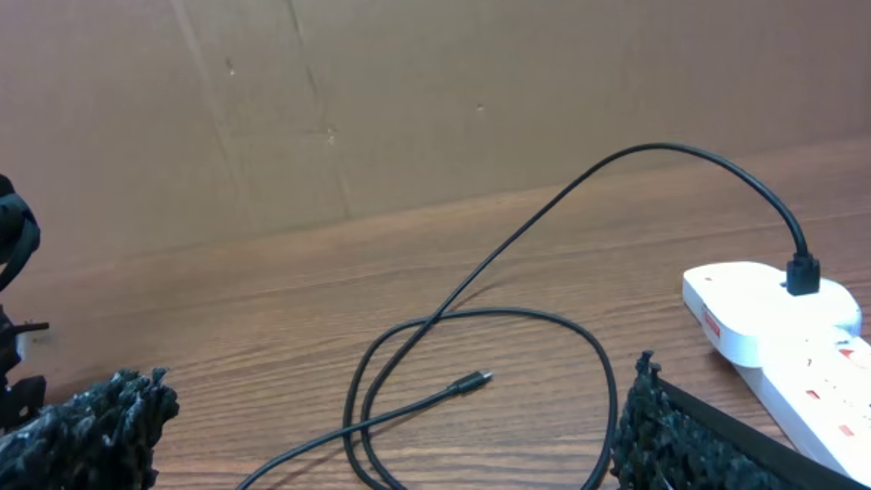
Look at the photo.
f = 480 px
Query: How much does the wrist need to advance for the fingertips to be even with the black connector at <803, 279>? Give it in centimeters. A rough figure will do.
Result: 15
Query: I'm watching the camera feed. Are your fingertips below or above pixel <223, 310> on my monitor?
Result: below
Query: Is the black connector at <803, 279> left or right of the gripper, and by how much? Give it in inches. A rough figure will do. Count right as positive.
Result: 9
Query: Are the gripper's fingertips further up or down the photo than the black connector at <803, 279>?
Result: down
